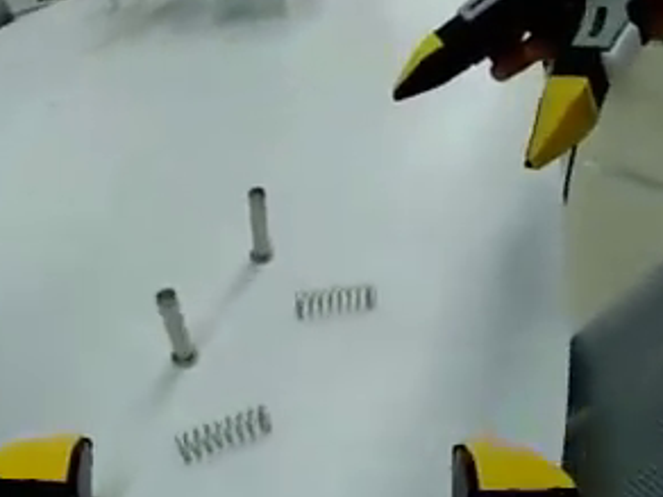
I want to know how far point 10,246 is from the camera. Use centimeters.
34.2

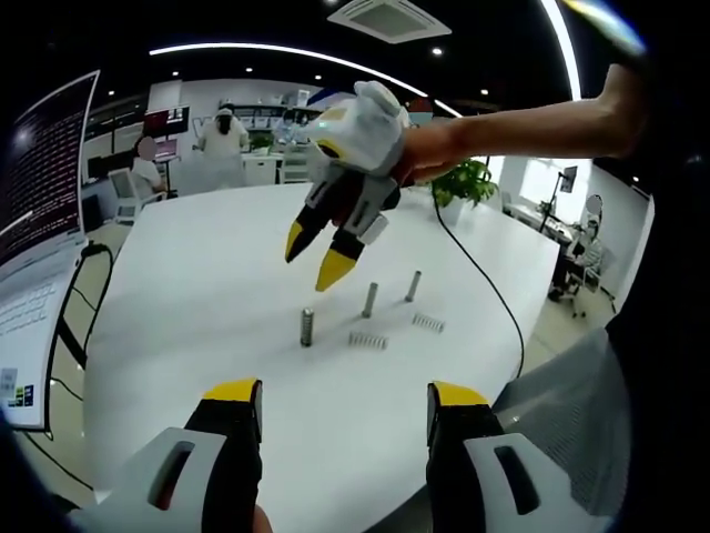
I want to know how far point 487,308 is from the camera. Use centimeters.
42.6

